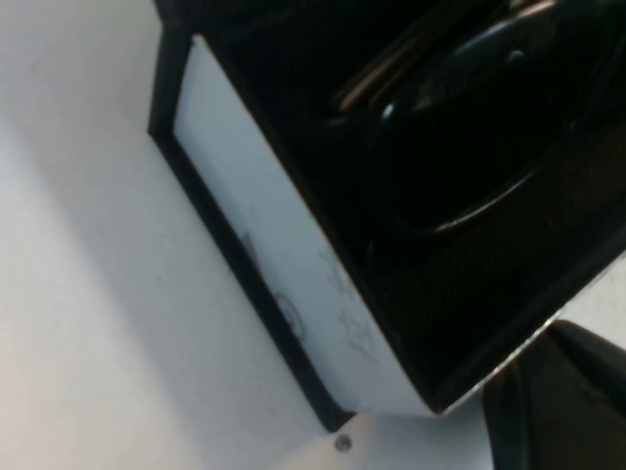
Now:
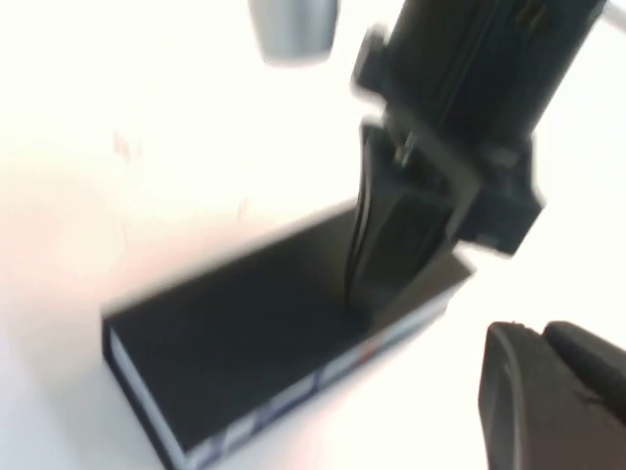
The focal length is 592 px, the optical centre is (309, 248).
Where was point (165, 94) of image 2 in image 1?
out of view
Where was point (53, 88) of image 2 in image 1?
out of view
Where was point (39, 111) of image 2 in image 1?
out of view
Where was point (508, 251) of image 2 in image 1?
moved
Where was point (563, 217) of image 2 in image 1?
out of view
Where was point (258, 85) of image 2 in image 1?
out of view
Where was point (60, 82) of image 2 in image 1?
out of view
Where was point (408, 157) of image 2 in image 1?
out of view
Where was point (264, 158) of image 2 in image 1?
out of view
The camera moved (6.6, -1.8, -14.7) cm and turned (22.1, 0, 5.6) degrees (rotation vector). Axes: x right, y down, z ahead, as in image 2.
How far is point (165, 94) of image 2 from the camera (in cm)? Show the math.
Match in image 1: out of view, so can't triangulate
Estimated depth ≈ 35.7 cm
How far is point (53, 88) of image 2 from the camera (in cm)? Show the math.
Match in image 1: out of view, so can't triangulate
Estimated depth ≈ 33.3 cm
